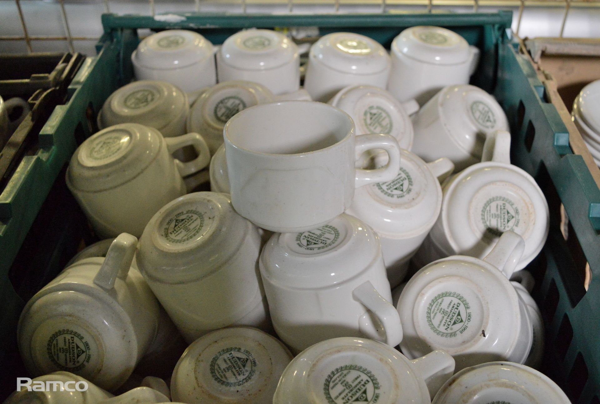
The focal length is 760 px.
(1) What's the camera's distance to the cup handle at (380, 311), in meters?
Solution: Its depth is about 0.440 meters.
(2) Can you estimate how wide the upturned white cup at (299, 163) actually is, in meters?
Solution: Approximately 0.076 meters.
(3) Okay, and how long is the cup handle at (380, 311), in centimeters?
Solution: I'd put the cup handle at (380, 311) at 4.1 centimeters.
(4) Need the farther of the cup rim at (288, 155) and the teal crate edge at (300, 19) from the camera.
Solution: The teal crate edge, I'd say.
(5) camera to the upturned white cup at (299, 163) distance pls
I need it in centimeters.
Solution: Maybe 42.7 centimeters.
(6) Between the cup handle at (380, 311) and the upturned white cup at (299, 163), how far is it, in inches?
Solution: Estimated: 3.8 inches.
